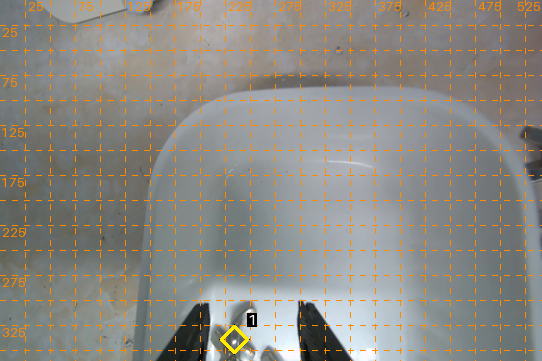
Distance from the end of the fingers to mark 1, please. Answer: 7.7 cm
